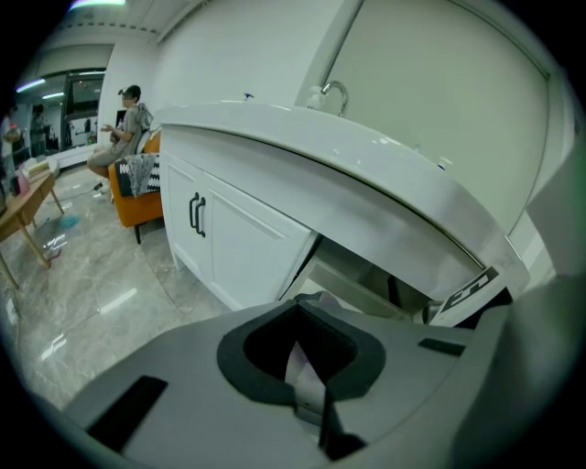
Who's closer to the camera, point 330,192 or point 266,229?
That would be point 330,192.
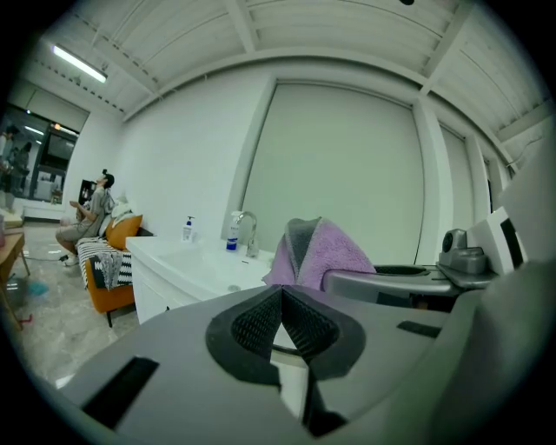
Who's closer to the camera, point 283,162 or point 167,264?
That would be point 167,264.
